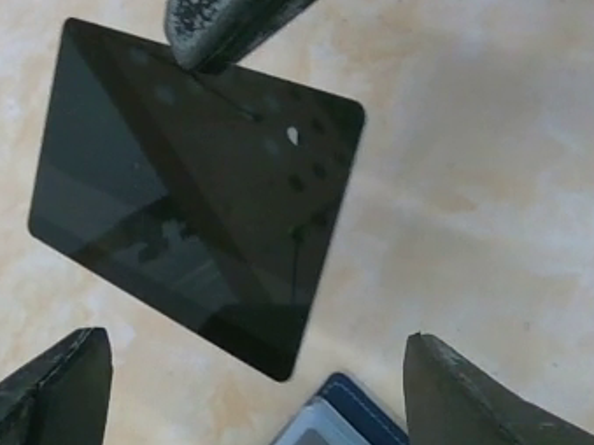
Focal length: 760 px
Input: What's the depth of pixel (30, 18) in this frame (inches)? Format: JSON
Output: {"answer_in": 18.1}
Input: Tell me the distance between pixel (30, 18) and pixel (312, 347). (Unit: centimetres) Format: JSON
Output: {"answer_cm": 29.5}
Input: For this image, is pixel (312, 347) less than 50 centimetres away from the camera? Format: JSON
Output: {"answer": true}
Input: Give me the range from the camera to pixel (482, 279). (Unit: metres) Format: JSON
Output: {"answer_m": 0.271}
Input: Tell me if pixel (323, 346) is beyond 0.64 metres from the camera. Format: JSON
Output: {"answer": false}
